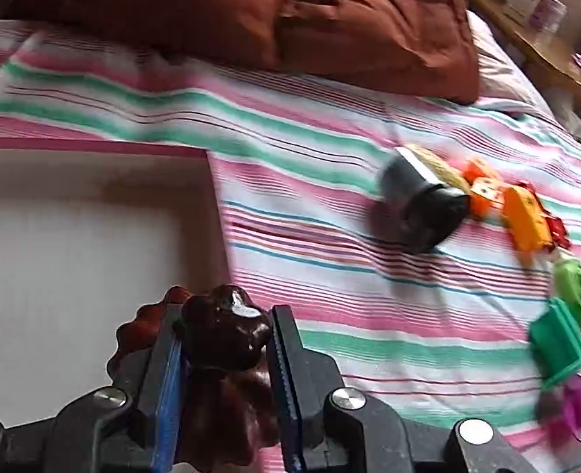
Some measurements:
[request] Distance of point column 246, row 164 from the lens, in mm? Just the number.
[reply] 289
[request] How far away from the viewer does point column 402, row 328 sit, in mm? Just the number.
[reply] 252
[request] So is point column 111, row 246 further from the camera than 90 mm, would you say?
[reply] yes
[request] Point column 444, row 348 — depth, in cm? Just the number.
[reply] 25.7
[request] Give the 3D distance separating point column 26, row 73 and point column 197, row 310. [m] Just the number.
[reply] 0.292
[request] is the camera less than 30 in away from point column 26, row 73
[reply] yes
